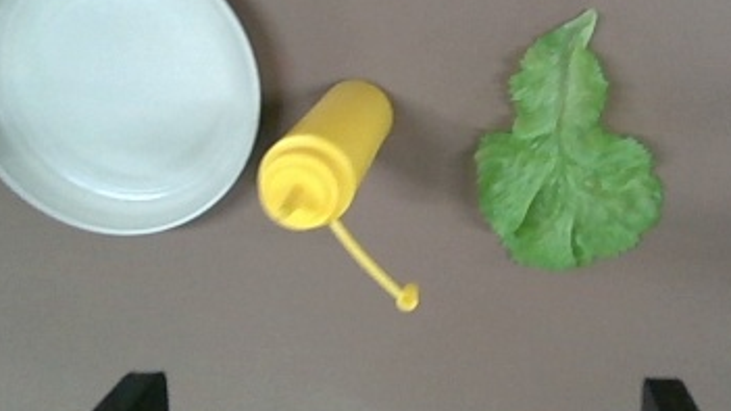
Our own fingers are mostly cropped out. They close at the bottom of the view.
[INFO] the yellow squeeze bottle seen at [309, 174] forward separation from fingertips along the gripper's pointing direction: 8.6 inches.
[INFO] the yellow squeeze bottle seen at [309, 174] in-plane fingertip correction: 2.4 inches to the left, 0.1 inches up.
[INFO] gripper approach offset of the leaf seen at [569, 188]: 13.7 inches.
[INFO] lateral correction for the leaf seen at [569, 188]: Right.
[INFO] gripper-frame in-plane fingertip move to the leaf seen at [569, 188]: 3.2 inches to the right, 1.4 inches down.
